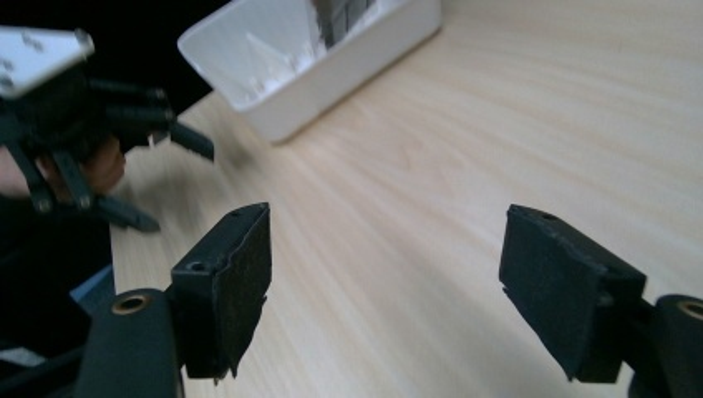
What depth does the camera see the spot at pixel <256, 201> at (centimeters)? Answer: 29.2 cm
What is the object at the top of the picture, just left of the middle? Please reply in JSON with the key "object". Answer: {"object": "white plastic tub"}
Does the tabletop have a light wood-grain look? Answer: Yes, it does.
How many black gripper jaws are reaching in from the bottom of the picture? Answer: Two black gripper jaws are reaching in from the bottom.
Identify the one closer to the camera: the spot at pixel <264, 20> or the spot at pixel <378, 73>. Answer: the spot at pixel <378, 73>
